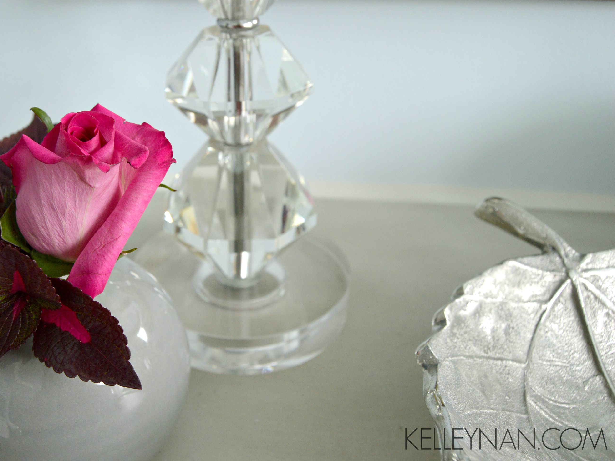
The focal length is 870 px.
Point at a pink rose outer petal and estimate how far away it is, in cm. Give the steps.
Location: (125, 209)
Endpoints: (87, 293), (158, 130)
Size in the image = sqrt((158 - 87)**2 + (293 - 130)**2) = 178 px
Actual size ~ 6.7 cm
Depth = focal length * actual size / size in the image = 870 * 6.7 / 178 = 32.7 cm
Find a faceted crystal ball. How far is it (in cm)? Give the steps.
Location: (220, 207)
Endpoints: (166, 210), (313, 204)
Size in the image = sqrt((313 - 166)**2 + (210 - 204)**2) = 147 px
Actual size ~ 8.1 cm
Depth = focal length * actual size / size in the image = 870 * 8.1 / 147 = 47.9 cm
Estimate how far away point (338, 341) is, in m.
0.480
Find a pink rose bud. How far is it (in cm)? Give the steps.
Location: (86, 189)
Endpoints: (56, 255), (119, 116)
Size in the image = sqrt((119 - 56)**2 + (255 - 116)**2) = 153 px
Actual size ~ 5.7 cm
Depth = focal length * actual size / size in the image = 870 * 5.7 / 153 = 32.4 cm
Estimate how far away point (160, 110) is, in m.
0.656
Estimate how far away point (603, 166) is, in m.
0.605
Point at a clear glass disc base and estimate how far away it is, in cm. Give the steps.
Location: (257, 308)
Endpoints: (134, 257), (346, 313)
Size in the image = sqrt((346 - 134)**2 + (313 - 257)**2) = 219 px
Actual size ~ 12.5 cm
Depth = focal length * actual size / size in the image = 870 * 12.5 / 219 = 49.7 cm
